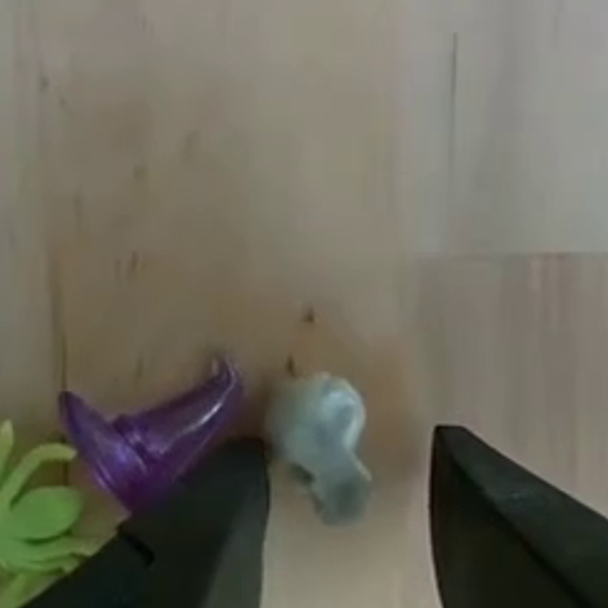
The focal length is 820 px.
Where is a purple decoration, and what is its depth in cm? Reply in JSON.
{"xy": [138, 449], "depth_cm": 9.7}
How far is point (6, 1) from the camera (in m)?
0.089
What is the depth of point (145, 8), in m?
0.092
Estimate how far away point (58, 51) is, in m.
0.091
